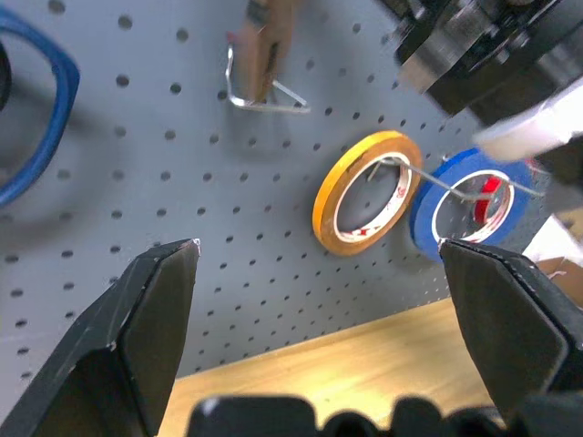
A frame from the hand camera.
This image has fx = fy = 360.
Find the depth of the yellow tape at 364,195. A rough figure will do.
0.29 m

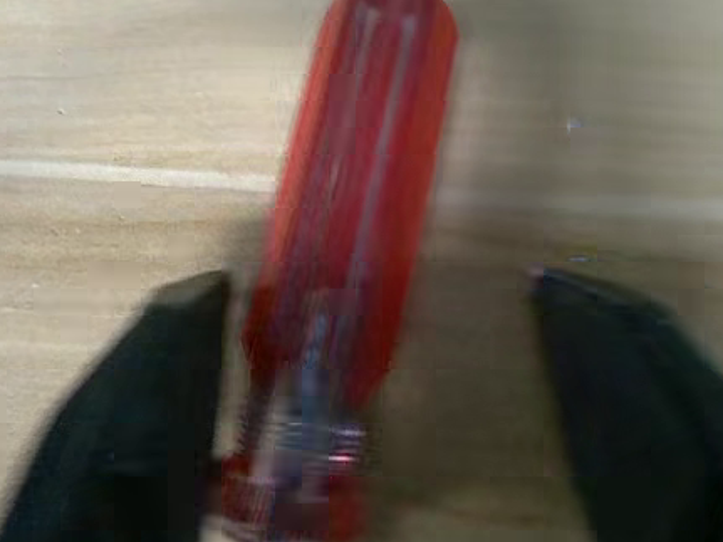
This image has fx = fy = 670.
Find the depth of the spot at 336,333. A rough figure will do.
0.10 m

